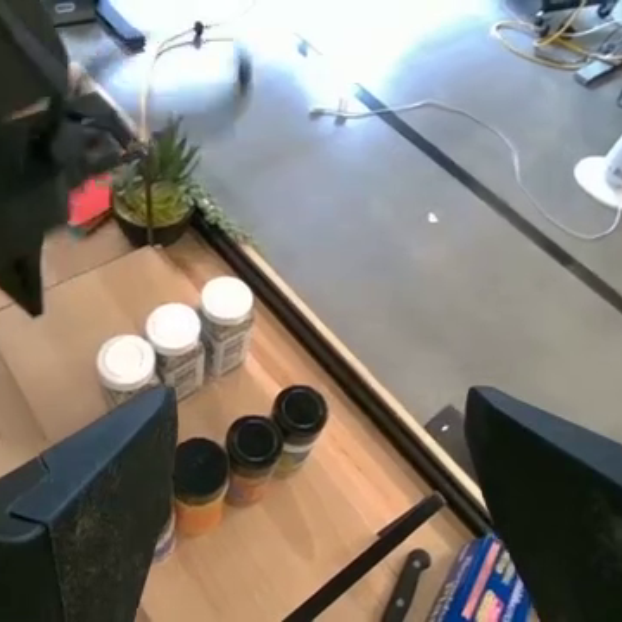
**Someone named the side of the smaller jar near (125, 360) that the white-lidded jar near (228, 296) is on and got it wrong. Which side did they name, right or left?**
Left

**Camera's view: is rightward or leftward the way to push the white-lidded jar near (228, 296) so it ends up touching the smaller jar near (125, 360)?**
Leftward

